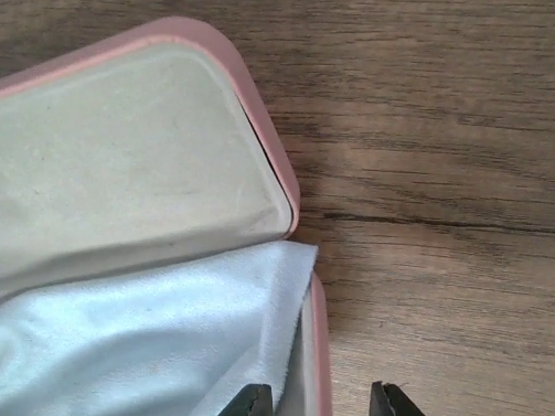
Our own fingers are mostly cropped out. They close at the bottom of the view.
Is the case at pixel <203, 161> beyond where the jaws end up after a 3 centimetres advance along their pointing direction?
Yes
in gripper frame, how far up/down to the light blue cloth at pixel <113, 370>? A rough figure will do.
Down: 2 centimetres
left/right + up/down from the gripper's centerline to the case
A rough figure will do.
Left: 3 centimetres / up: 4 centimetres
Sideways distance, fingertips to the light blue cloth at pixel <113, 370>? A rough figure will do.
Left: 7 centimetres
